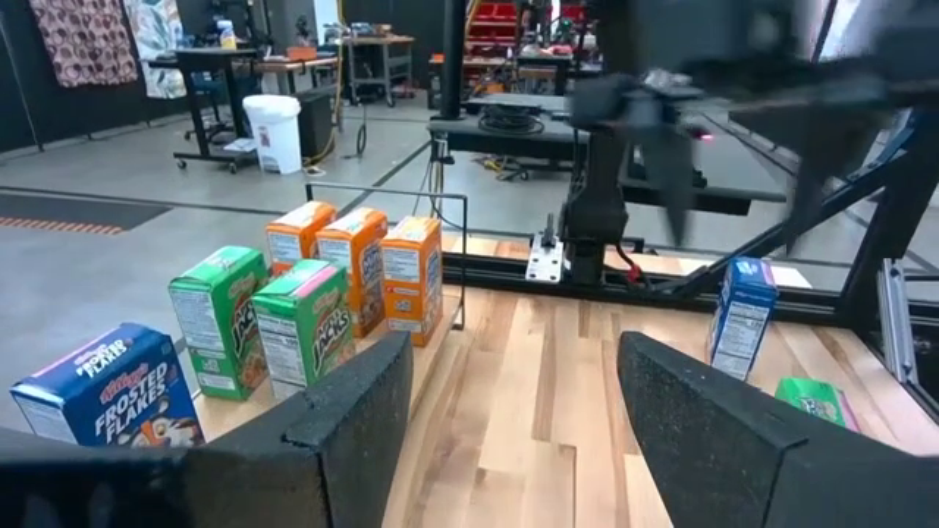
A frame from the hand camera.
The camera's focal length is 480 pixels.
From the fingertips, the distance to the blue cereal box at <106, 398> comes to 29.8 cm.
Measured against the claw, the green cereal box at <213, 291> lies left.
The distance between the lens and the green cereal box at <213, 291> is 38.1 cm.
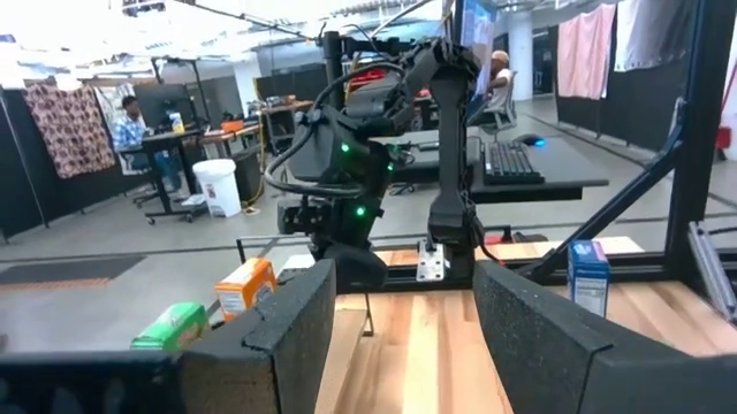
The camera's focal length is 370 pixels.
From the fingertips, the distance to the orange box at <247, 286> comes to 42.9 cm.
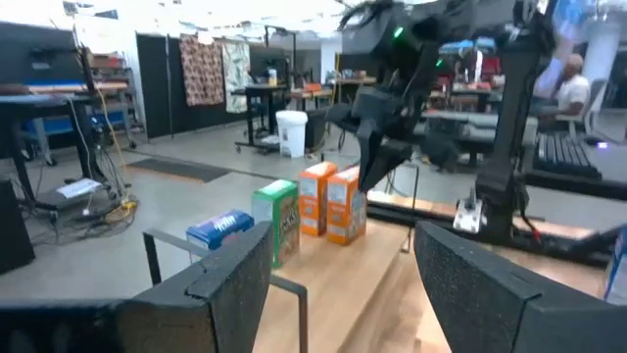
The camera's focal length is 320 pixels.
From the fingertips, the distance to the orange box at <347, 199> comes to 43.3 cm.
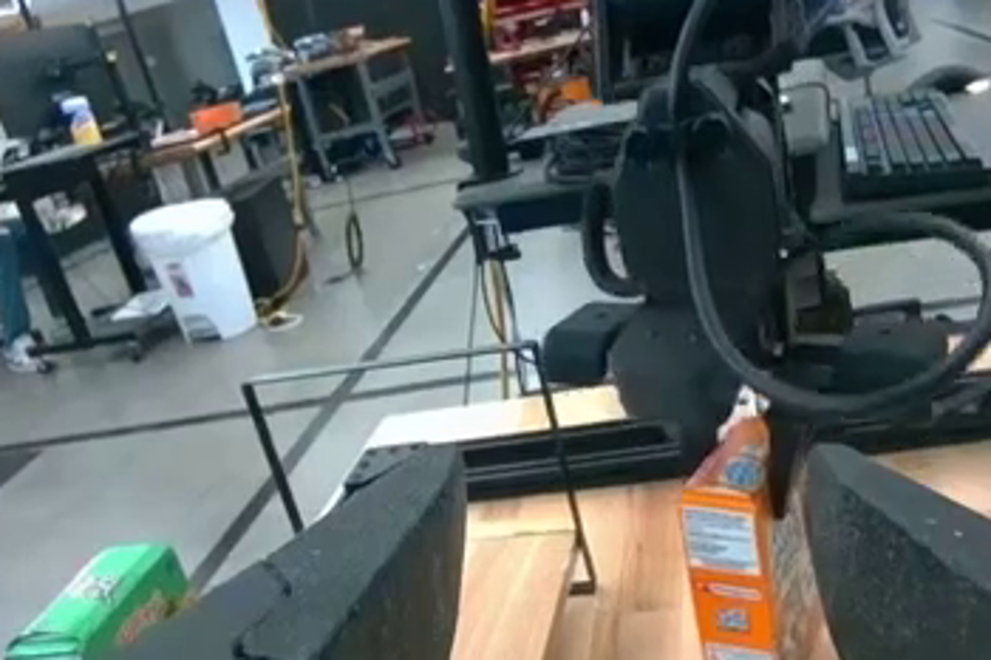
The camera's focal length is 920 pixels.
From the fingertips, the distance to the green box at <123, 596> comes to 37.8 cm.
